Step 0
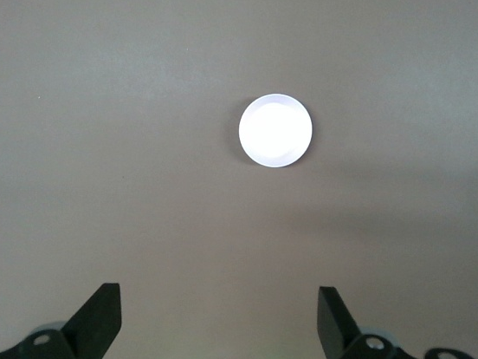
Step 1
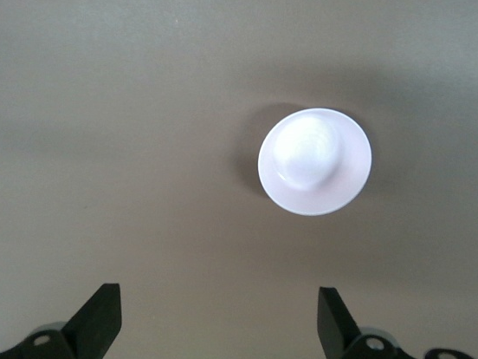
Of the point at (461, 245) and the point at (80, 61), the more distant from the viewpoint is the point at (461, 245).
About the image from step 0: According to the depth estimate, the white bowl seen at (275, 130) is 0.598 meters from the camera.
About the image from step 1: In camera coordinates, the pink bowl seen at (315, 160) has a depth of 0.403 meters.
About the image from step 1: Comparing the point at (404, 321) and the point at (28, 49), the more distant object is the point at (404, 321).
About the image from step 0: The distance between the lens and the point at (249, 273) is 0.651 meters.
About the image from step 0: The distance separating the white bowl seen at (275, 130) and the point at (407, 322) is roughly 0.454 meters.
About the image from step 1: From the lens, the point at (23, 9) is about 0.355 meters away.
